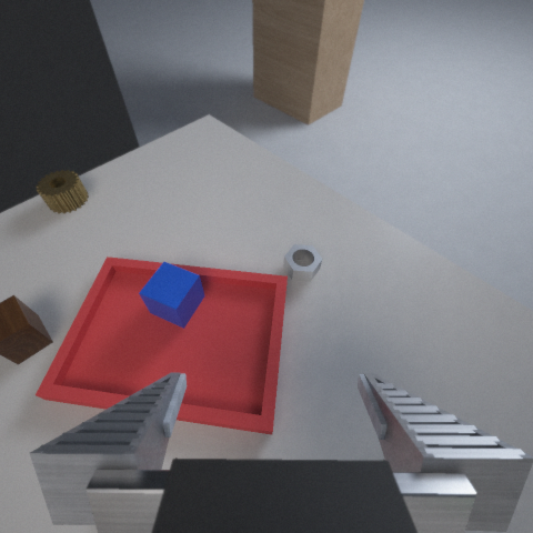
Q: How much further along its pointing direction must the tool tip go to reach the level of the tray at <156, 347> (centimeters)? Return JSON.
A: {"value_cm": 8.1}
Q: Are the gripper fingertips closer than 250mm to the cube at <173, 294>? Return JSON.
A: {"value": true}
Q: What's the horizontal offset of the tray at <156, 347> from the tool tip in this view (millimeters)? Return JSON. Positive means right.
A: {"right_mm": -76}
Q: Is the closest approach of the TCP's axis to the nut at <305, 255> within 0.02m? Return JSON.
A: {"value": false}
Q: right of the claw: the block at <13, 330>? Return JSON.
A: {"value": false}
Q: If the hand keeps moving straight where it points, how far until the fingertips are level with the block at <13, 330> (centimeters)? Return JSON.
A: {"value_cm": 6.6}
